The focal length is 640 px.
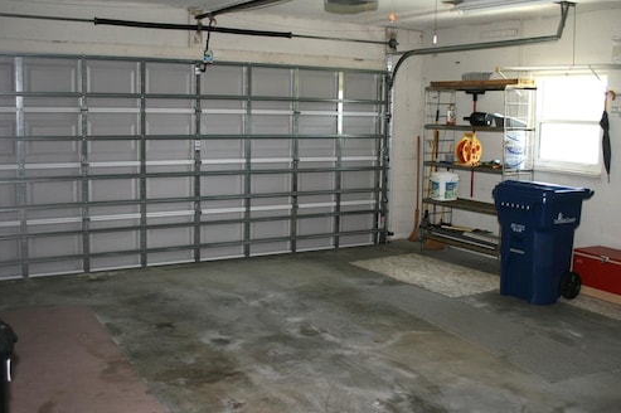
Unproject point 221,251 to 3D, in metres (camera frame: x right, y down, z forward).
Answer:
(-1.07, 0.53, 7.75)

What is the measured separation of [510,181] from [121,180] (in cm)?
410

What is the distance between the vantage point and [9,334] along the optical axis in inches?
84.6

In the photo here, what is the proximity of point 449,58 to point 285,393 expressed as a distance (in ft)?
19.0

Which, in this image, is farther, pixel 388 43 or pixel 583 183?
pixel 388 43

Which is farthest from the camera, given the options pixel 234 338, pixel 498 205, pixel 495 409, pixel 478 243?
pixel 478 243

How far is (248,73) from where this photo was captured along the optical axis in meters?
7.57

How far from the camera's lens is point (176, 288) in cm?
637

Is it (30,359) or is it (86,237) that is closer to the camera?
(30,359)

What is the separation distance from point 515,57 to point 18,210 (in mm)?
5791

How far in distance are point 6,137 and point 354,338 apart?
13.1 ft

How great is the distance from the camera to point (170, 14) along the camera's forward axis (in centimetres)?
710

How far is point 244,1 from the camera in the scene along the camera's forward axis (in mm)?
6563

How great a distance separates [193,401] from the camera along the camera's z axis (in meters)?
3.94

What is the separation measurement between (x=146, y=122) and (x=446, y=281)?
12.0ft

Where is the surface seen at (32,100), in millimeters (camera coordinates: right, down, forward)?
(-2815, -1077, 6515)

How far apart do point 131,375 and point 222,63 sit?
13.6 feet

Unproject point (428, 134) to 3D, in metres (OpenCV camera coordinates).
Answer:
(1.65, -1.01, 8.91)

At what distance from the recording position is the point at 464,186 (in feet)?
27.7

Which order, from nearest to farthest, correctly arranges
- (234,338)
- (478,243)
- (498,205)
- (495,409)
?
1. (495,409)
2. (234,338)
3. (498,205)
4. (478,243)

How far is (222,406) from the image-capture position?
3.88 meters

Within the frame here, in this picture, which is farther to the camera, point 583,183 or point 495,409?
point 583,183

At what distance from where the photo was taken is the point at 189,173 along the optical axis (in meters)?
7.38
